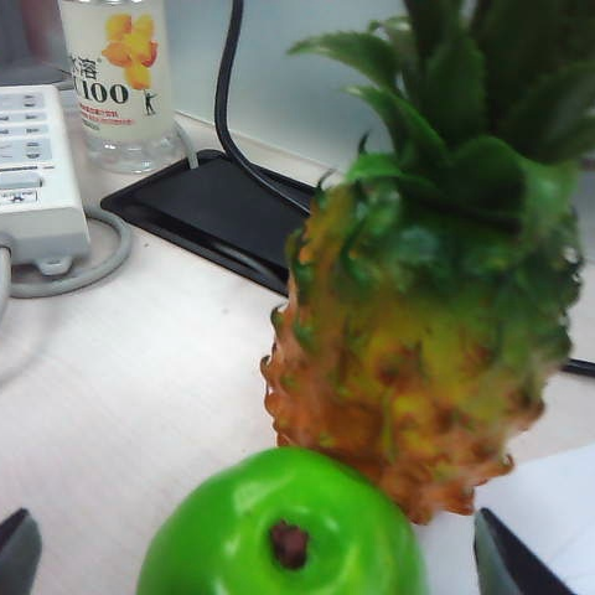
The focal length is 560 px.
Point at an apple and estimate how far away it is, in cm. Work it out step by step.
Location: (289, 536)
Endpoints: (166, 521), (407, 521)
Size in the image = 407 − 166 = 241 px
True size ≈ 6.1 cm
Distance = focal length × true size / size in the image = 560 × 6.1 / 241 = 14.2 cm
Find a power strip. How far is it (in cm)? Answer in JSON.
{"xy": [11, 169], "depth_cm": 30.0}
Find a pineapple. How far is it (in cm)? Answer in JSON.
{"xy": [425, 360], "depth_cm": 14.7}
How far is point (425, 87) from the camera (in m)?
0.134
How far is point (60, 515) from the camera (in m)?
0.201
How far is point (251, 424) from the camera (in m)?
0.239
